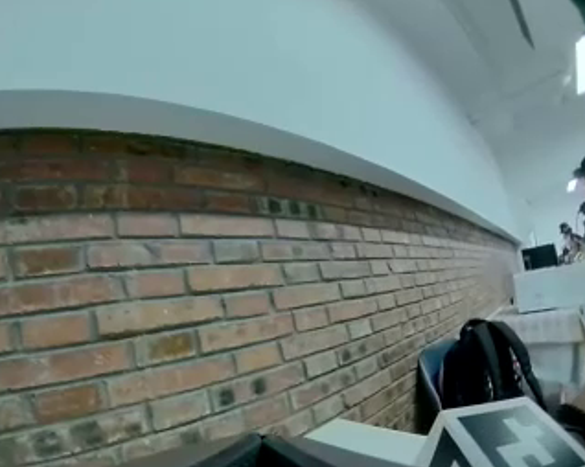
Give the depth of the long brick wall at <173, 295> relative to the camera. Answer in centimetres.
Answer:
About 49.1 centimetres from the camera.
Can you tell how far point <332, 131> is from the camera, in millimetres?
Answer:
Roughly 788 millimetres from the viewpoint.
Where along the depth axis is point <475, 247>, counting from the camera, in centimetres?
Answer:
Roughly 210.8 centimetres from the viewpoint.
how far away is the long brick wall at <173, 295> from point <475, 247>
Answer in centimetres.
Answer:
Approximately 235.5 centimetres.
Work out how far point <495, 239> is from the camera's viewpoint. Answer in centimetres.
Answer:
Depth: 288.1 centimetres.
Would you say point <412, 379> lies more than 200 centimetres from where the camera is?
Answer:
no
